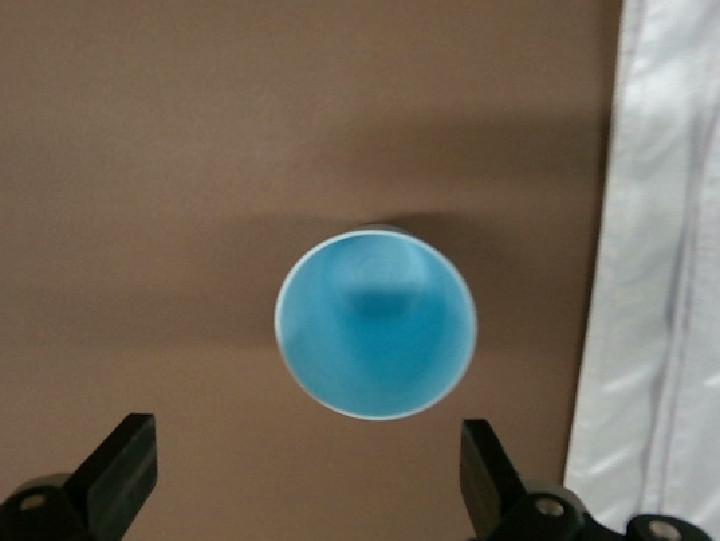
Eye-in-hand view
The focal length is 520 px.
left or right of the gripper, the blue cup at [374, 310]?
right
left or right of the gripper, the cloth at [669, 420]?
right
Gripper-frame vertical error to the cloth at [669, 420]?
4.2 cm down
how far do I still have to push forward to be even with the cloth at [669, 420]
~11.0 cm
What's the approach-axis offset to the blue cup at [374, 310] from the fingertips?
~11.9 cm
